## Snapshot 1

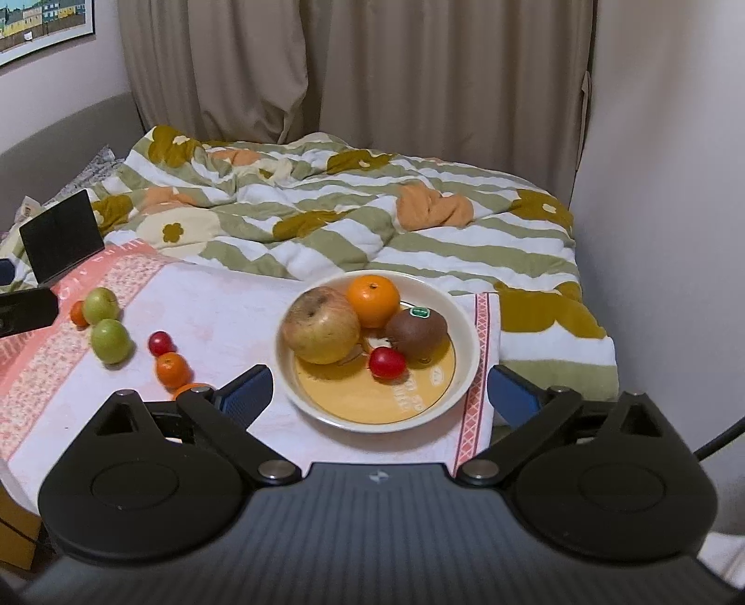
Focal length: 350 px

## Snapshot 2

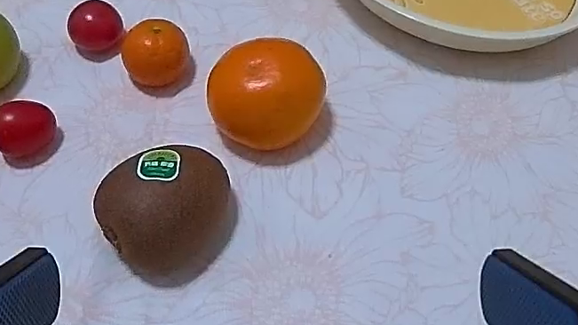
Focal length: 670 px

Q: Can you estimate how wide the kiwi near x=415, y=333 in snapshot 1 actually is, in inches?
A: About 2.2 inches across.
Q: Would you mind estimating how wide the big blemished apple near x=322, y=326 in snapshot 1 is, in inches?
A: Best guess: 2.7 inches.
